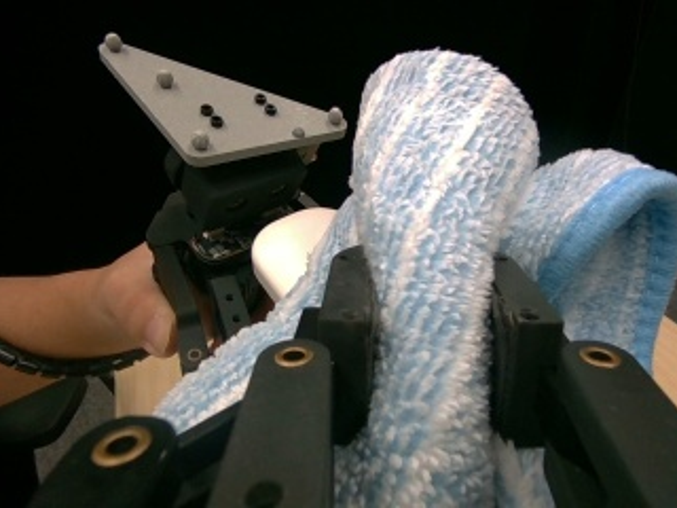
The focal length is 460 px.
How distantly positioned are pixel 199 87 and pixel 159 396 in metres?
0.419

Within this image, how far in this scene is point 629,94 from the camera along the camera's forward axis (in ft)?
4.645

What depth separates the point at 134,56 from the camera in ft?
0.575

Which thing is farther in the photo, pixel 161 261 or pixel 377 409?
pixel 161 261

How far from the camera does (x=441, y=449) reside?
7.0 cm

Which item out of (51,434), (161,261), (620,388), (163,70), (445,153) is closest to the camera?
(620,388)

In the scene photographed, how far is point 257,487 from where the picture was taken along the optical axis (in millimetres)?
48

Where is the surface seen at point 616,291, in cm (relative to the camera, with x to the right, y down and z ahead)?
(7.4, 1.0, 11.7)

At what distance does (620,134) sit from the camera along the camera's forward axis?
1491mm

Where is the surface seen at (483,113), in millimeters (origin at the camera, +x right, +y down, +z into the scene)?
(29, -28, 89)

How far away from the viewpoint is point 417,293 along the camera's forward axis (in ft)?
0.260

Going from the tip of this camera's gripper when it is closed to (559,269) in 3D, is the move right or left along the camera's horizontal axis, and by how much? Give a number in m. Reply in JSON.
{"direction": "right", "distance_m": 0.028}

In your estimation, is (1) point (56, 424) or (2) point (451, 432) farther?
(1) point (56, 424)

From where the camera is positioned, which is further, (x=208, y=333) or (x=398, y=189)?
(x=208, y=333)

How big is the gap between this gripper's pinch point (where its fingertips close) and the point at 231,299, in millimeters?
99

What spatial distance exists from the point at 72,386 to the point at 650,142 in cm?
174.9

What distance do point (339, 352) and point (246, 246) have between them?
133 millimetres

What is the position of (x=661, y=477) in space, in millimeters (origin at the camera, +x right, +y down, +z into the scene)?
(34, 23, 45)

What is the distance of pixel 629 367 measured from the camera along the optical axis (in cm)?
6.3

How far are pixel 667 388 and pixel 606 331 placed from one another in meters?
0.429

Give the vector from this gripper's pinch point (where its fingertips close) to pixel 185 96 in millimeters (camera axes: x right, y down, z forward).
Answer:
(-73, -62, 57)

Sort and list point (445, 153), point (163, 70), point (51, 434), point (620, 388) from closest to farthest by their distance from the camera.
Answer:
point (620, 388)
point (445, 153)
point (163, 70)
point (51, 434)

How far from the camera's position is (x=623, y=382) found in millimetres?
60

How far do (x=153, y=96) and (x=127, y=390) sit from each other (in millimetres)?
438

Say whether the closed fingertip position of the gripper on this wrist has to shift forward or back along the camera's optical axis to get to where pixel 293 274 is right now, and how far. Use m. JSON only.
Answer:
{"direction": "forward", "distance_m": 0.033}

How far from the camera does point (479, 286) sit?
80 mm
